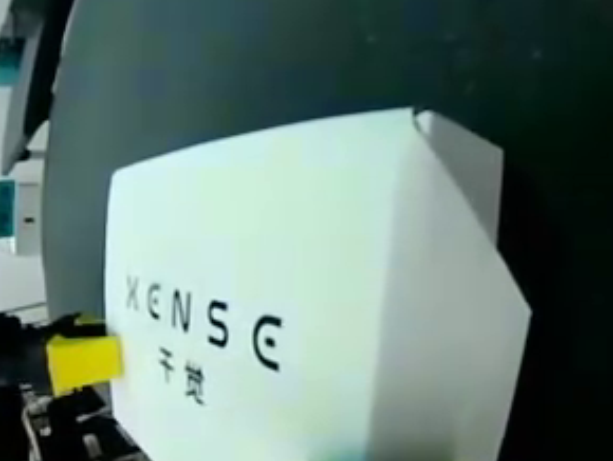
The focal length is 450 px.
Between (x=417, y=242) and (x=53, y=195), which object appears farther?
(x=53, y=195)

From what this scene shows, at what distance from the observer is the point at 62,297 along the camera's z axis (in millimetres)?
520

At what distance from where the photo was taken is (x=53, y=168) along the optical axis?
1.921 ft

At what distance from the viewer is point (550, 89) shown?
0.108 m

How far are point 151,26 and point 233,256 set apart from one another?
0.285m

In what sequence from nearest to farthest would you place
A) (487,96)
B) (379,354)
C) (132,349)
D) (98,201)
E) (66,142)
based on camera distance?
(379,354) → (487,96) → (132,349) → (98,201) → (66,142)

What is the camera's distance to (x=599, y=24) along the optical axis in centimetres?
9.6

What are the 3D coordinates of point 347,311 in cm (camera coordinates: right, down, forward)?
(0.9, 1.9, 10.0)

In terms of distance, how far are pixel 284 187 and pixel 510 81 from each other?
73mm

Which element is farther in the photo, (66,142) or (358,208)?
(66,142)

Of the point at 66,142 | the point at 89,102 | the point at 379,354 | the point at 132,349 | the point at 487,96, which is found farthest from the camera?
the point at 66,142

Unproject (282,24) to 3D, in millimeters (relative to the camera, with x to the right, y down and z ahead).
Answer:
(-14, -99, 197)

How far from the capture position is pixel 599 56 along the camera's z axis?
9.6 centimetres

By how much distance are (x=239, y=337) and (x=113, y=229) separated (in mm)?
128

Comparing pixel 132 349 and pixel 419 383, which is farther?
pixel 132 349

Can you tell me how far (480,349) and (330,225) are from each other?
0.049 metres

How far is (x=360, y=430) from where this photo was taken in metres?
0.095

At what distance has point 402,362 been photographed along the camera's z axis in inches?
3.78

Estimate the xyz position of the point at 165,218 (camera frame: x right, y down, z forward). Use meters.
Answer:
(-0.056, -0.006, 0.171)

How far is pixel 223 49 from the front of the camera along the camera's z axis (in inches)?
9.21

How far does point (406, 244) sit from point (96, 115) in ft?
1.404

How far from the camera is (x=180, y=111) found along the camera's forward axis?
266 mm

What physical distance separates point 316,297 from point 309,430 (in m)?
0.036
